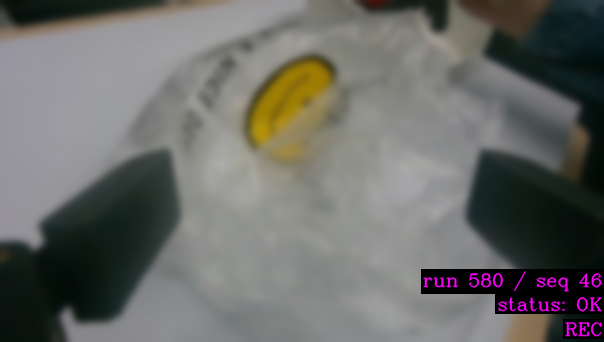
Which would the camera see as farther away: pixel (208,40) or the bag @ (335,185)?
Pixel (208,40)
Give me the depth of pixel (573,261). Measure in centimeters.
6.3 centimeters
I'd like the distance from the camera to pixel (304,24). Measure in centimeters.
28.1 centimeters
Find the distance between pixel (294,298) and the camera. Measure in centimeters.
17.5 centimeters
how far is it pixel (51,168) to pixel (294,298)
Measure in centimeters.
20.3 centimeters
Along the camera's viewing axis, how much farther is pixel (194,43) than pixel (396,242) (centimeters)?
19.8 centimeters
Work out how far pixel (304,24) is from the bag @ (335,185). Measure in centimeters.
16.2 centimeters
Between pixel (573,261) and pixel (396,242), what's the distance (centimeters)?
12.3 centimeters
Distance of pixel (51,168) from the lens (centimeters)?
22.8 centimeters
